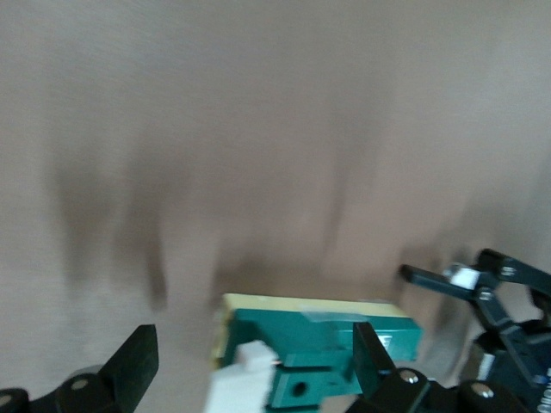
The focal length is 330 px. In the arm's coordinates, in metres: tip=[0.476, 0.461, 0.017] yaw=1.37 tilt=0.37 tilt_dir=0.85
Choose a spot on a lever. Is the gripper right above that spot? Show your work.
Lever: at (245, 379)
Going straight down, the gripper lands at: (255, 329)
Gap right in the image ≈ -0.012 m
Gap up in the image ≈ -0.003 m
Image right, in the arm's axes = (cos(yaw), sin(yaw)) = (cos(1.37), sin(1.37)) = (0.199, 0.980)
Image up, in the arm's axes = (-sin(yaw), cos(yaw)) = (-0.980, 0.199)
Move = gap right × image right + gap up × image up = -0.012 × (0.199, 0.980) + (-0.003) × (-0.980, 0.199) = (0.001, -0.012) m
Goal = tip + move = (0.476, 0.461) + (0.001, -0.012) = (0.477, 0.449) m
Distance to move = √(0.001² + (-0.012)²) = 0.012 m
Lined up (within 0.02 m)? 0.012 < 0.02, so yes
